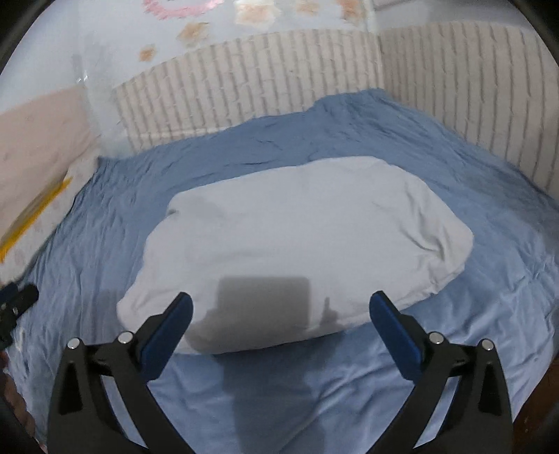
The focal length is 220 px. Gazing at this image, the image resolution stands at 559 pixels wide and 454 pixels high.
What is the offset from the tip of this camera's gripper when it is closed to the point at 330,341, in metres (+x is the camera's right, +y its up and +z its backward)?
(0.066, -0.110, -0.125)

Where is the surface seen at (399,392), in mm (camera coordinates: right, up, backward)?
(141, -190, -171)

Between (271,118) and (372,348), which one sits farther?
(271,118)

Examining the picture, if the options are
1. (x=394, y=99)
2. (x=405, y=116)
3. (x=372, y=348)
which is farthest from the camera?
(x=394, y=99)

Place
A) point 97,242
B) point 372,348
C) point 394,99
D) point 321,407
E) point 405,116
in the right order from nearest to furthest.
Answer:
point 321,407
point 372,348
point 97,242
point 405,116
point 394,99

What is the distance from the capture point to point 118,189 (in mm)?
825

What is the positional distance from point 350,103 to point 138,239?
4.034 ft

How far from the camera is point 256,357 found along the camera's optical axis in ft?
0.834

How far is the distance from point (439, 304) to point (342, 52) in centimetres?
143.3

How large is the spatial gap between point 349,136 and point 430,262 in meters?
0.710

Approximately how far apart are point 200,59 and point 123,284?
4.136 ft

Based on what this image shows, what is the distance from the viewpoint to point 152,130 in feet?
3.683

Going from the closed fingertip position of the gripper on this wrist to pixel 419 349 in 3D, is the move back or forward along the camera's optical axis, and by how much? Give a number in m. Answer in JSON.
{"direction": "back", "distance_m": 0.074}

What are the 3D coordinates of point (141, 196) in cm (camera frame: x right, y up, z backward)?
(-54.0, 13.8, -70.5)

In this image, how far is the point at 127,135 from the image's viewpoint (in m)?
1.092

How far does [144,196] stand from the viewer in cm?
69.1

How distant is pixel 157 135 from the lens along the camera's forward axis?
3.792ft

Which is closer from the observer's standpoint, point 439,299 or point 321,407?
point 321,407

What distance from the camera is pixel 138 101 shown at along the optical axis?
97.1 cm

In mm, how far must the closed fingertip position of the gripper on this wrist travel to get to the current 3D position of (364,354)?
188

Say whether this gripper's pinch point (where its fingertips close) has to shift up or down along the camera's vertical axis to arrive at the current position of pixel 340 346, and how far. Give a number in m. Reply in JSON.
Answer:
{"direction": "down", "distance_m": 0.114}

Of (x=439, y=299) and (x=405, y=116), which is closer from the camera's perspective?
(x=439, y=299)

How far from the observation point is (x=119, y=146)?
1.105m

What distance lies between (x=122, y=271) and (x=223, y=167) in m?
0.499

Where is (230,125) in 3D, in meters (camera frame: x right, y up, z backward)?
(-0.314, 0.671, -1.218)

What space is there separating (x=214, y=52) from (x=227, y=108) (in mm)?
394

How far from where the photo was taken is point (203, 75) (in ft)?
3.200
